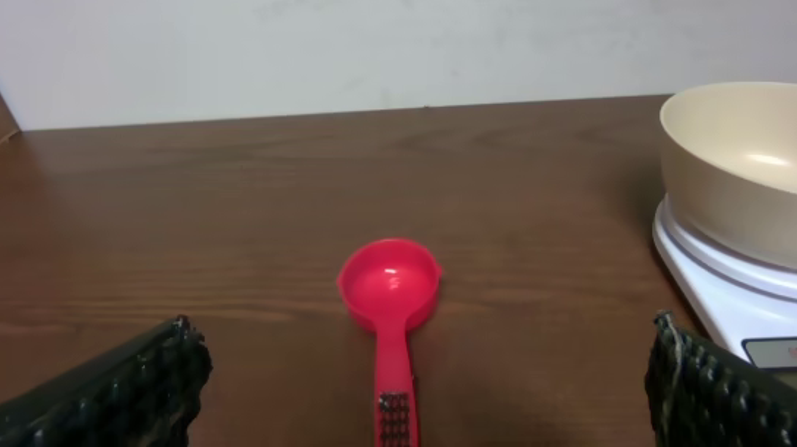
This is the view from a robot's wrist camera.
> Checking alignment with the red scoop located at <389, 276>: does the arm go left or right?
left
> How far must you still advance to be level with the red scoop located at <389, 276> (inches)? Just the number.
7.9
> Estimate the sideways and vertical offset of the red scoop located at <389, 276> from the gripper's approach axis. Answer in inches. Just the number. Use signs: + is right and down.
-1.1, 5.2
